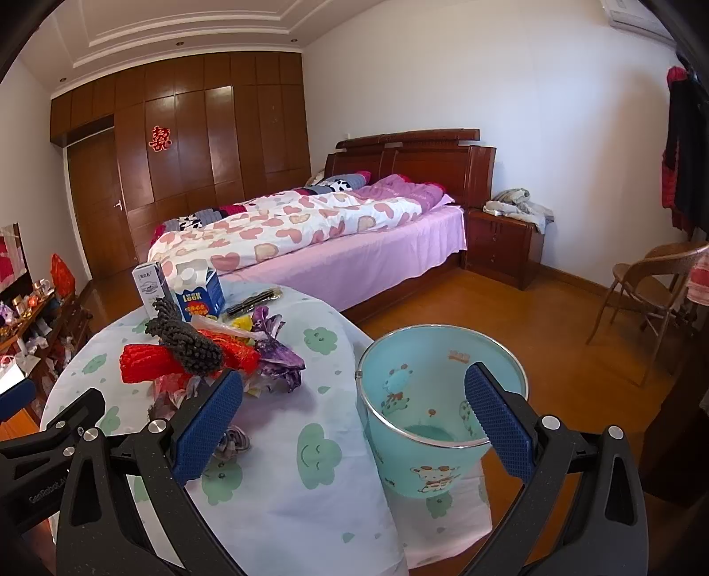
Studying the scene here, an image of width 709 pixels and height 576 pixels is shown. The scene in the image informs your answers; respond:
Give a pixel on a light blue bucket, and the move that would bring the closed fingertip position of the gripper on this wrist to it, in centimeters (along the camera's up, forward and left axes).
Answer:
(399,439), offset (-11.4, 11.6, -4.8)

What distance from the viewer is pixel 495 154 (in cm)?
172.8

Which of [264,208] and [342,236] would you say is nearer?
[342,236]

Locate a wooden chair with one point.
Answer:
(656,284)

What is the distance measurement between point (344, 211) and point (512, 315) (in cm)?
112.1

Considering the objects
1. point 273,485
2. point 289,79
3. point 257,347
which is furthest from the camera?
point 289,79

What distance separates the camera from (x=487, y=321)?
138.2cm

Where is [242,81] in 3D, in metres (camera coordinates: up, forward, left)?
(2.778, 2.627, 1.434)

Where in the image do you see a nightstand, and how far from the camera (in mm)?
(501, 248), 1660 mm

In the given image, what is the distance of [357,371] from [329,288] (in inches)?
37.55

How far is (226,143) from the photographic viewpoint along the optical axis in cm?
288.0

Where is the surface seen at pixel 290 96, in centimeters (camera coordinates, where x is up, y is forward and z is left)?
(278.4, 313.4, 86.4)

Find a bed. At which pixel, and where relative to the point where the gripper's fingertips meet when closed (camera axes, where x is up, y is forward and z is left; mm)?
(310, 231), offset (318, 1133, 189)

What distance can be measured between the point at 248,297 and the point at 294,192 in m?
1.86

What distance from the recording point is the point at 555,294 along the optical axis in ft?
5.01

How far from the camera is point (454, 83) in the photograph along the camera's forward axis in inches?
66.78

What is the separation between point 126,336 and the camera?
415mm

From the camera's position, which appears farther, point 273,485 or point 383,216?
point 383,216

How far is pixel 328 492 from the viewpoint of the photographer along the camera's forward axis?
0.20 meters

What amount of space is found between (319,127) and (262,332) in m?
3.79

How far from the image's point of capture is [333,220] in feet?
4.34
